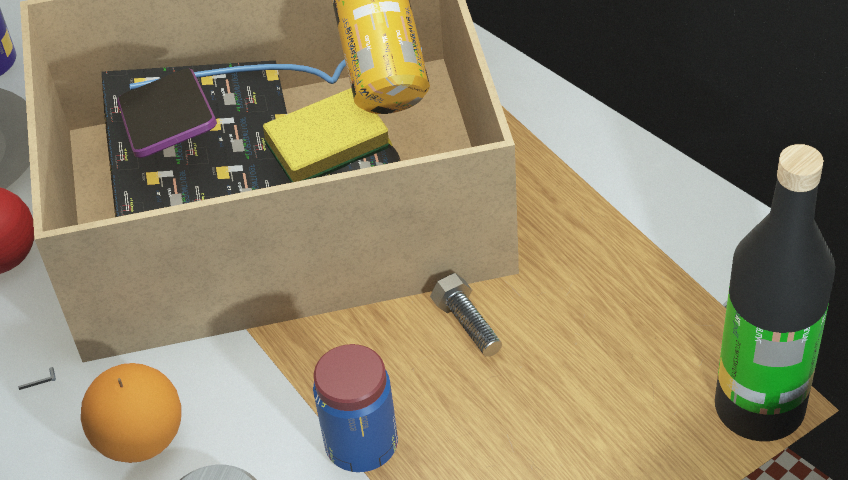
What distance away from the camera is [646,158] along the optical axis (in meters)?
1.531

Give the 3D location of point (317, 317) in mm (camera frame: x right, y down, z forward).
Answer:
(-96, 70, 1431)

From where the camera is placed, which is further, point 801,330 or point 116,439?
point 116,439

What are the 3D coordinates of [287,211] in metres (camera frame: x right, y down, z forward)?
(-0.114, -0.024, 1.323)

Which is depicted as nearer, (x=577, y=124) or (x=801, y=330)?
(x=801, y=330)

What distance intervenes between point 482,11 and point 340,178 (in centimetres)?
93.9

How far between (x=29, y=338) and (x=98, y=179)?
0.193 m

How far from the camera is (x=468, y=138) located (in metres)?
1.559

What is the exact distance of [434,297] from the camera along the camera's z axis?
1.413 meters

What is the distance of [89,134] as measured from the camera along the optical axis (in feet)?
5.238

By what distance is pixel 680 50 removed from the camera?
1922 millimetres

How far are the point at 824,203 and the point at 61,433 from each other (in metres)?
0.968

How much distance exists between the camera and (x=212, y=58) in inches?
61.81

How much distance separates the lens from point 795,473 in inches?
88.46

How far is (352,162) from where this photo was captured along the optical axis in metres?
1.424

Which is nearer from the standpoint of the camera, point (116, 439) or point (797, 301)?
point (797, 301)

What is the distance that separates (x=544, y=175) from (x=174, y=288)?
0.381 m

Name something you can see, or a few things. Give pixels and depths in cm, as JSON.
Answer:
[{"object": "phone", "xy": [165, 113], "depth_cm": 141.6}, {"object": "sponge", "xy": [324, 137], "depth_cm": 141.1}]
